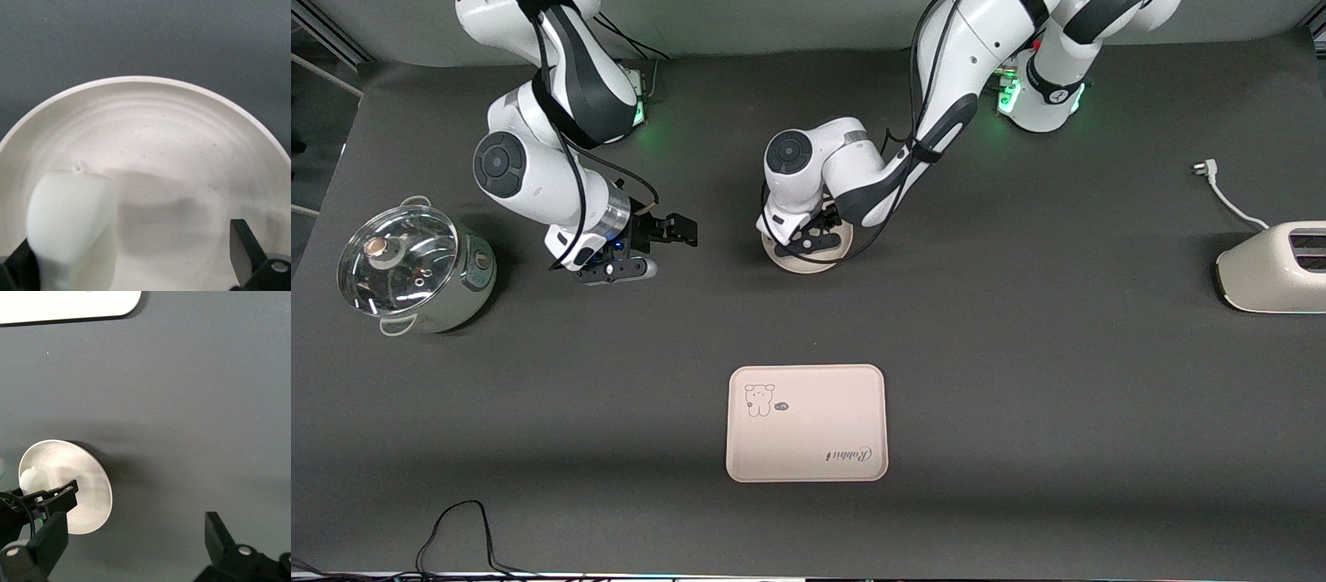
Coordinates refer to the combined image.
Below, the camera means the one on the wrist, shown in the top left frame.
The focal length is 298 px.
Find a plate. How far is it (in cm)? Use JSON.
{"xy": [168, 148], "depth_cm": 18.3}
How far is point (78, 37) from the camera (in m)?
0.175
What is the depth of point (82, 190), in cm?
14.0
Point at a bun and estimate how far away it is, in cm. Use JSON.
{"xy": [73, 234], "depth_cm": 12.9}
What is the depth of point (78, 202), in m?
0.136
